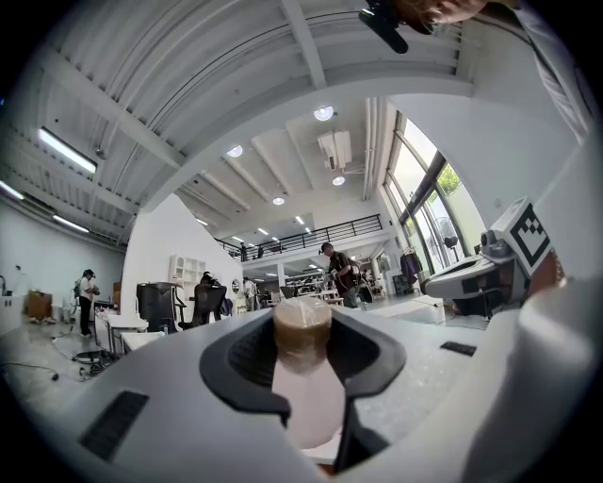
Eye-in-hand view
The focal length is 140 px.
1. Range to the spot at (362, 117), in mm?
3785 millimeters.
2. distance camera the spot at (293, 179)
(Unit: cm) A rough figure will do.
701 centimeters.
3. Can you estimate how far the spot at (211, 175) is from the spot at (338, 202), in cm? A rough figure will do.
652 centimeters.
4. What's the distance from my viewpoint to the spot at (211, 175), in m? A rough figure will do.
5.75 meters.
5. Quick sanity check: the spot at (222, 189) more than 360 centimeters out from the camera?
Yep.
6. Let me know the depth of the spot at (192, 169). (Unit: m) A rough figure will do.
1.47 meters.
